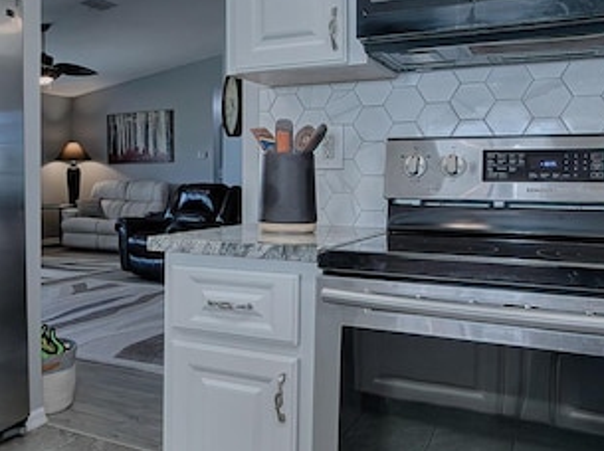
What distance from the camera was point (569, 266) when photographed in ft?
4.33

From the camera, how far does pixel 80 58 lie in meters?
8.41

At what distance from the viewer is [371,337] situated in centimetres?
145

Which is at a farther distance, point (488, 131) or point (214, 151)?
point (214, 151)

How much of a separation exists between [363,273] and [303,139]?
568 millimetres

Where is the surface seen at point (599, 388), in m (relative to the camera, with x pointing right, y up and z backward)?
(0.50, -0.28, -1.33)

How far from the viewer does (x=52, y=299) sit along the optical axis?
17.9 feet

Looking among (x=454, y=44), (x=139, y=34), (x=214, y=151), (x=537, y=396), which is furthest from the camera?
(x=214, y=151)

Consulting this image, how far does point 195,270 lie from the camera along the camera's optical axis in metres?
1.64

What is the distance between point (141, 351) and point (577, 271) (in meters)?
3.16

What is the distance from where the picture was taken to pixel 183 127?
967cm

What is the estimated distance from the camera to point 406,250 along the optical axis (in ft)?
4.97

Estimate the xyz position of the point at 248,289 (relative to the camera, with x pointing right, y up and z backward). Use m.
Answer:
(-0.13, -0.15, -1.59)

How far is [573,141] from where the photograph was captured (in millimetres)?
1866

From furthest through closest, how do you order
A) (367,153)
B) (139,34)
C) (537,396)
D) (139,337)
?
1. (139,34)
2. (139,337)
3. (367,153)
4. (537,396)

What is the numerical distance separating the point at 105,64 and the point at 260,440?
8.17 meters

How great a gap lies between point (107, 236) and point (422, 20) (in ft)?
25.5

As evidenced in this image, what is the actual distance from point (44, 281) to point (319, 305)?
5.39 metres

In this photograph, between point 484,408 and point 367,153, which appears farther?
point 367,153

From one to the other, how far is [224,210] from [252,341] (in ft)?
19.2

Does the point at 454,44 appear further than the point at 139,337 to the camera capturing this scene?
No

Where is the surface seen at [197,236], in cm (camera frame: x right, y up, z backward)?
(-27, -3, -174)

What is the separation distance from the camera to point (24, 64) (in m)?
2.64
